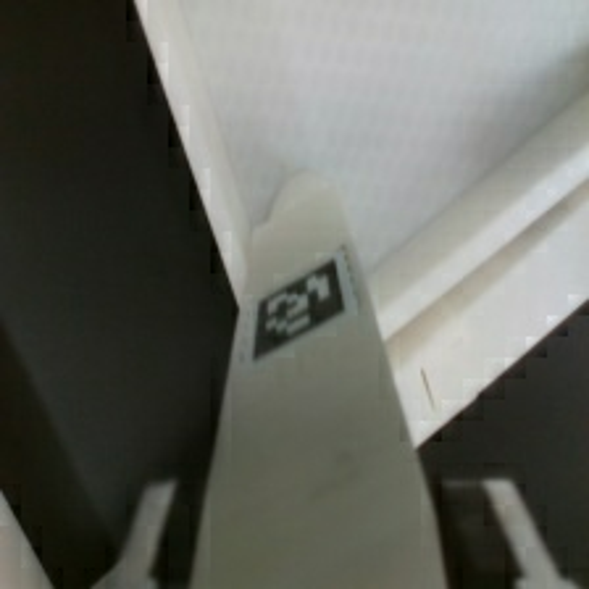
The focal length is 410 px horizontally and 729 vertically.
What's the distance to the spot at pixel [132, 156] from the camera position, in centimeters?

16.6

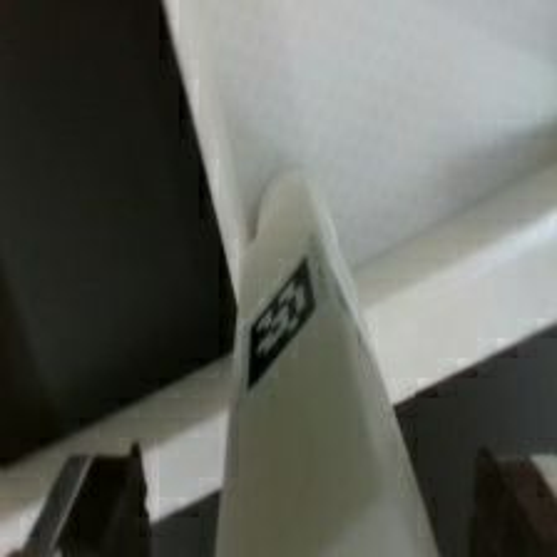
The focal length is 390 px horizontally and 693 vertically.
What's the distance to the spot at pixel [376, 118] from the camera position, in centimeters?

16.9

